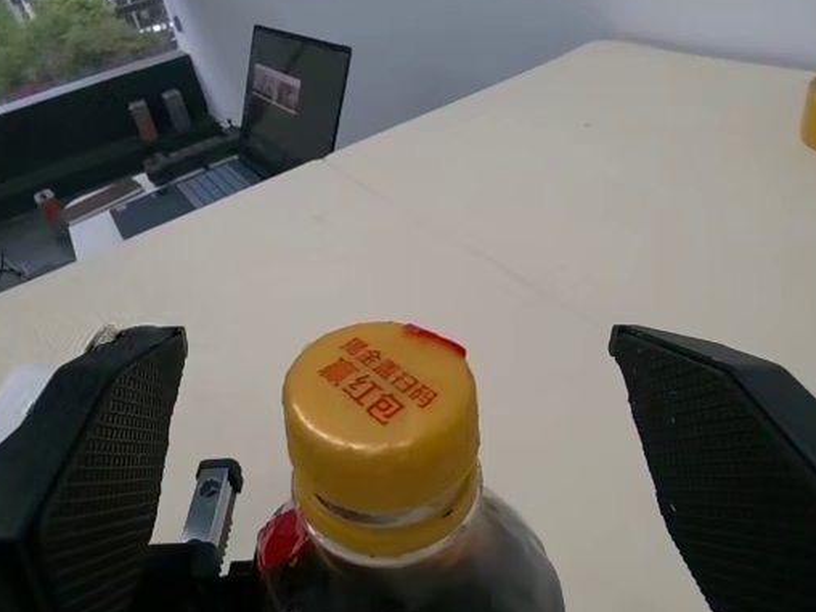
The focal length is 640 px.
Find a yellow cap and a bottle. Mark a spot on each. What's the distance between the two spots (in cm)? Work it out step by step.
Yellow cap: at (379, 399), depth ~ 8.7 cm
Bottle: at (394, 563), depth ~ 9.4 cm
Difference across the image ~ 2.6 cm
Depth difference = 9.4 - 8.7 = 0.7 cm
Straight-line distance = sqrt(difference across the image**2 + depth difference**2) = sqrt(2.6**2 + 0.7**2) = 2.7 cm
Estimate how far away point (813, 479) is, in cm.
6.1
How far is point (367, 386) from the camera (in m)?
0.09
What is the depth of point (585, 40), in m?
0.78
